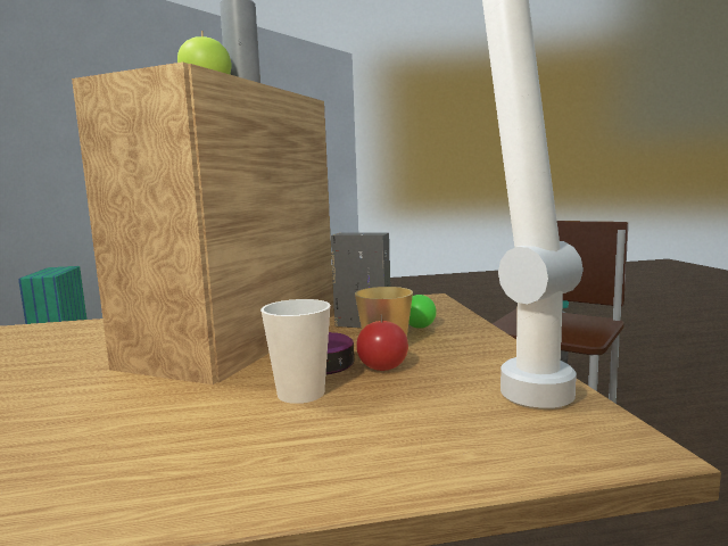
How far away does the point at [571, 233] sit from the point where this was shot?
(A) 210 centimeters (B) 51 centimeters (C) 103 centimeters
(A)
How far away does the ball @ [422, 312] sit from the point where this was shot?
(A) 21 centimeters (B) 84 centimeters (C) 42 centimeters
(B)
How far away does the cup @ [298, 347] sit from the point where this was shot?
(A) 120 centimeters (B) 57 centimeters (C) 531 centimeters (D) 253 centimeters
(B)
